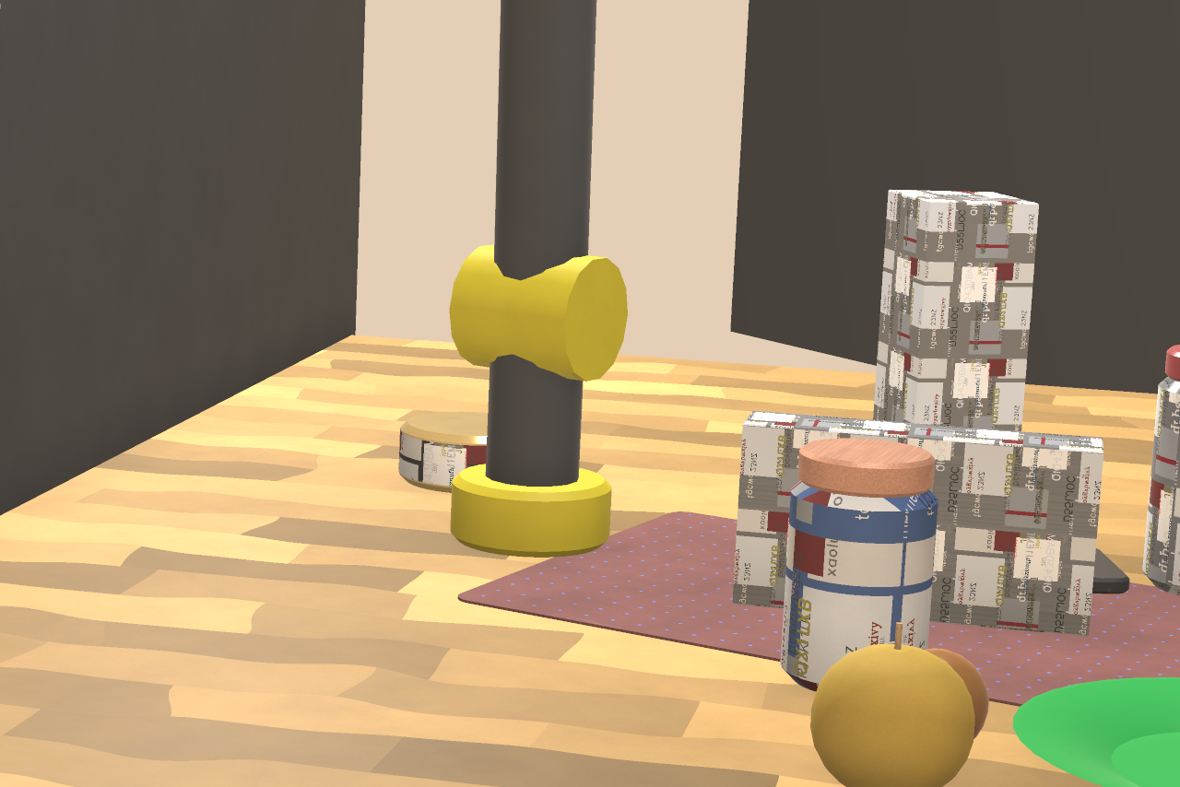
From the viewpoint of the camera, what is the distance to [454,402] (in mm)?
1747

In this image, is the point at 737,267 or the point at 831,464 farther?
the point at 737,267

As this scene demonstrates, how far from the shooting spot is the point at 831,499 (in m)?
1.059

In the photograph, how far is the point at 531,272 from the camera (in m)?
1.287

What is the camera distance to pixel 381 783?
3.076 feet

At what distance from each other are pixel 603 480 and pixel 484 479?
6.5 centimetres

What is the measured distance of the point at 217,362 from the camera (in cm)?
169.1

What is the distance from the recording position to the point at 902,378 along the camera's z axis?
4.853ft

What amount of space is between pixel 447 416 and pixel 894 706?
62.5cm

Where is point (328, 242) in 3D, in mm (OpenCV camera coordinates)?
(-206, -119, 1943)

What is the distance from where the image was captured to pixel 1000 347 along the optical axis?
4.805 ft

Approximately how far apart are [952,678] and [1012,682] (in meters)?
0.182

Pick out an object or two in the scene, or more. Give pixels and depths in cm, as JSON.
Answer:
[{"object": "jar", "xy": [856, 552], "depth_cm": 105.6}]

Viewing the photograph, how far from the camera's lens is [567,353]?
4.187 ft

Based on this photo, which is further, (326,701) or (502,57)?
(502,57)

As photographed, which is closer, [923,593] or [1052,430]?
[923,593]

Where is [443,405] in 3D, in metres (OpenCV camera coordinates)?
(-0.102, 0.009, 1.731)

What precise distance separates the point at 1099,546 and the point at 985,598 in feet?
0.711
